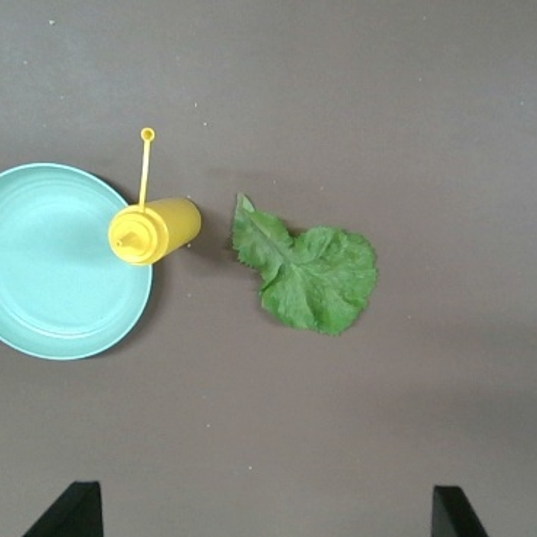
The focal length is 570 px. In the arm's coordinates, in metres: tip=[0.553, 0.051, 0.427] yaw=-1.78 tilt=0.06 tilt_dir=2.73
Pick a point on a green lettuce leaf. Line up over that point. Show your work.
Green lettuce leaf: pixel (316, 272)
Where the gripper would land: (299, 281)
Offset right in the image: about 0.018 m
Offset up in the image: about 0.008 m
Image right, in the arm's axes = (cos(yaw), sin(yaw)) = (cos(-1.78), sin(-1.78)) = (-0.208, -0.978)
Image up, in the arm's axes = (-sin(yaw), cos(yaw)) = (0.978, -0.208)
Move = offset right * image right + offset up * image up = 0.018 * (-0.208, -0.978) + 0.008 * (0.978, -0.208) = (0.004, -0.019) m
New position = tip + move = (0.553, 0.051) + (0.004, -0.019) = (0.557, 0.032) m
Length of the move = sqrt(0.004^2 + (-0.019)^2) = 0.019 m
Lined up before the move (within 0.02 m)? 0.019 < 0.02, so yes
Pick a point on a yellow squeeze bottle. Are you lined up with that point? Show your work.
Yellow squeeze bottle: pixel (146, 232)
Where the gripper would land: (299, 281)
Offset right in the image: about -0.112 m
Offset up in the image: about 0.060 m
Image right, in the arm's axes = (cos(yaw), sin(yaw)) = (cos(-1.78), sin(-1.78)) = (-0.208, -0.978)
Image up, in the arm's axes = (-sin(yaw), cos(yaw)) = (0.978, -0.208)
Move = offset right * image right + offset up * image up = -0.112 * (-0.208, -0.978) + 0.060 * (0.978, -0.208) = (0.082, 0.097) m
New position = tip + move = (0.553, 0.051) + (0.082, 0.097) = (0.635, 0.148) m
Length of the move = sqrt(0.082^2 + 0.097^2) = 0.127 m
Lined up (within 0.02 m)? 0.127 >= 0.02, so no
